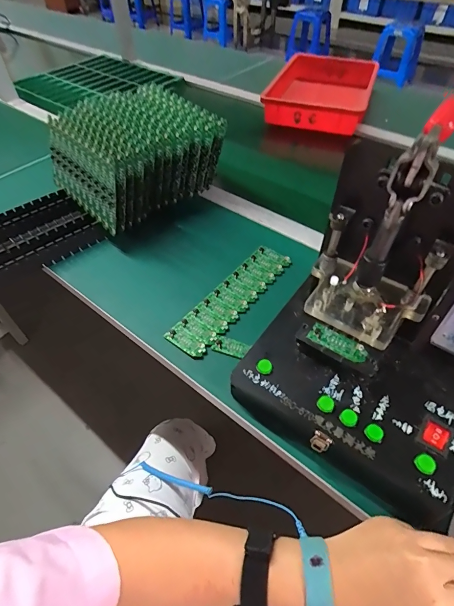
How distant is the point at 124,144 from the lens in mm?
502

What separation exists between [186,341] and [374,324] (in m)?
0.23

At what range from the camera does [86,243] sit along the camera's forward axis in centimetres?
55.3

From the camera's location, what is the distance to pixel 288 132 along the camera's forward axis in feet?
2.55

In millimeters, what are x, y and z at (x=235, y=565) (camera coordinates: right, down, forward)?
(7, 214, 280)

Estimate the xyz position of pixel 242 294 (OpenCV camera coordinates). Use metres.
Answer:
(0.022, -0.012, 0.493)

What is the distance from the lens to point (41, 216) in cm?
56.7

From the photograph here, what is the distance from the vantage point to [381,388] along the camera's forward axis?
0.35 m

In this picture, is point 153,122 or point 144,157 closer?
point 144,157

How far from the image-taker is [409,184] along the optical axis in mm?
245

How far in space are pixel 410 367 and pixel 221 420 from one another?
997 mm

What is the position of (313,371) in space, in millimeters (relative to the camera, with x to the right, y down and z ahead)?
(91, 72, 359)

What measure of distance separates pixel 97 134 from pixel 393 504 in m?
0.60

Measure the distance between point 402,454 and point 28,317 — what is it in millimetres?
1163

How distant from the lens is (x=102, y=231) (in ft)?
1.82

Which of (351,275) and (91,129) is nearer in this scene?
(351,275)

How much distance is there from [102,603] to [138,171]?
484 millimetres

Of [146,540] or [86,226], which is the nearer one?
[146,540]

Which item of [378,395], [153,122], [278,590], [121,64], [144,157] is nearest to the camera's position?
[278,590]

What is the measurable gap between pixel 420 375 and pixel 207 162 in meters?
0.44

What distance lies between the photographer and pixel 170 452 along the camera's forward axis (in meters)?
0.58

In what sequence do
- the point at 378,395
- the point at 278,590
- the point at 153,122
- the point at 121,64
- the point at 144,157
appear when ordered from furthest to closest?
the point at 121,64, the point at 153,122, the point at 144,157, the point at 378,395, the point at 278,590

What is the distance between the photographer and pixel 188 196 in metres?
0.59
